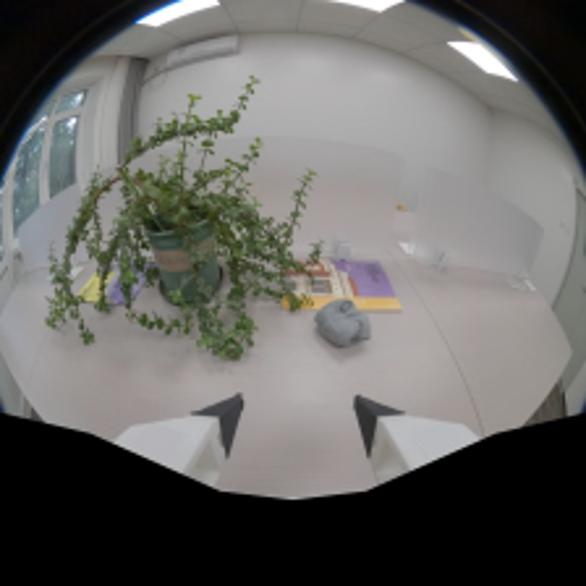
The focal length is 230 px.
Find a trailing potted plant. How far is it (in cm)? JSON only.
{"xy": [176, 221], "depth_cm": 29.7}
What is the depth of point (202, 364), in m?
0.334
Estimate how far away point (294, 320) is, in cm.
42.7
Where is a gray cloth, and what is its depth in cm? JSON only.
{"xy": [338, 323], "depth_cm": 36.4}
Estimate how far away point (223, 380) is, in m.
0.316
